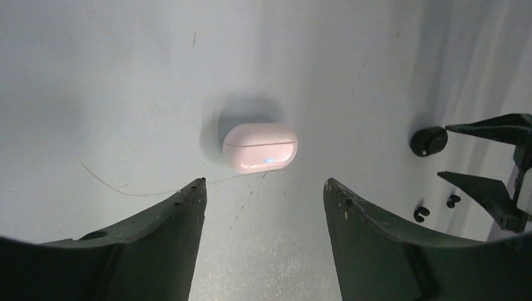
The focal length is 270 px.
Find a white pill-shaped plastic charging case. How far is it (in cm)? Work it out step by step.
Pixel: (259, 148)
Endpoints: (259, 124), (260, 171)
Size in pixels = √((260 − 259)² + (171 − 124)²) = 47 px
True size ≈ 3.8 cm
Depth = focal length × true size ÷ size in pixels = 270 × 3.8 ÷ 47 = 21.8 cm
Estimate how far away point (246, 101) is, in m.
0.217
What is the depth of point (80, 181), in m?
0.169
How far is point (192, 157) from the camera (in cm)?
20.5
